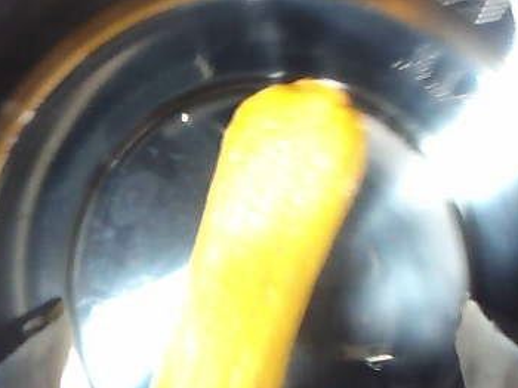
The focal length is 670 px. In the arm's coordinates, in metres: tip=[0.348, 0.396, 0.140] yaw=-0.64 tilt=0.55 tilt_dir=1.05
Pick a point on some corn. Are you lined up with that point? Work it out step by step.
Corn: pixel (290, 165)
Spot straight below the gripper: (272, 312)
Error right in the picture ≈ 0.004 m
Error up in the picture ≈ 0.037 m
Picture right, in the arm's axes = (cos(yaw), sin(yaw)) = (cos(-0.64), sin(-0.64)) = (0.802, -0.597)
Picture up, in the arm's axes = (-sin(yaw), cos(yaw)) = (0.597, 0.802)
Move = error right × picture right + error up × picture up = 0.004 × (0.802, -0.597) + 0.037 × (0.597, 0.802) = (0.025, 0.027) m
Goal = tip + move = (0.348, 0.396) + (0.025, 0.027) = (0.373, 0.423) m
Length of the move = √(0.025² + 0.027²) = 0.037 m
Lined up (within 0.02 m)? 0.037 ≥ 0.02, so no
